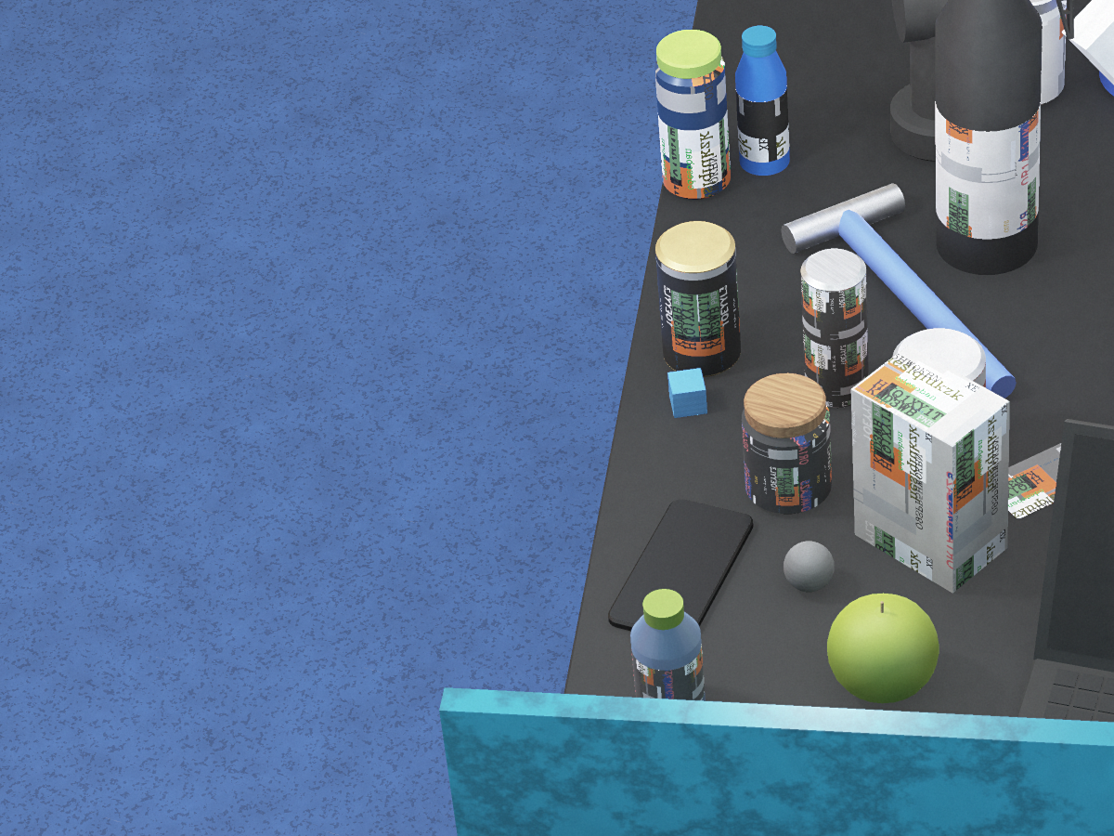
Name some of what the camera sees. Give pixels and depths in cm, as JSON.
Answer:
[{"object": "hammer", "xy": [887, 263], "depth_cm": 296.0}, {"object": "can", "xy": [698, 297], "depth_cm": 284.2}]

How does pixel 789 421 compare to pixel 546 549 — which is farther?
pixel 546 549

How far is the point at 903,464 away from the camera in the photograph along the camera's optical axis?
8.687 ft

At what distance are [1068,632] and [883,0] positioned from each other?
887 millimetres

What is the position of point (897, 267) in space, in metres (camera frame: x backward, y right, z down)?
(-2.954, 0.291, -0.129)

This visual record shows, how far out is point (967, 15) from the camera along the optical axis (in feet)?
9.252

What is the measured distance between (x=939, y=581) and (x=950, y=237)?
39.5cm

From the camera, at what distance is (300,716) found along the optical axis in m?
3.542

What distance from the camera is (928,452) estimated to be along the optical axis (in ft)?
8.580

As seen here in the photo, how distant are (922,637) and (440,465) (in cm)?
130.6

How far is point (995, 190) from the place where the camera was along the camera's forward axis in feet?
9.561

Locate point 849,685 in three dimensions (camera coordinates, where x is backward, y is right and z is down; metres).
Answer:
(-2.583, 0.219, 0.201)

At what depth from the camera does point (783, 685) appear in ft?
8.641

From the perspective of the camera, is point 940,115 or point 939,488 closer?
point 939,488

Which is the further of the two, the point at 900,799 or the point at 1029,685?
the point at 1029,685

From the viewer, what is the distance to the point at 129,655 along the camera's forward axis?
11.898 ft

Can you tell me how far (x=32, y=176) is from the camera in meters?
4.261

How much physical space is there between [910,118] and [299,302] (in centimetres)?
113.9
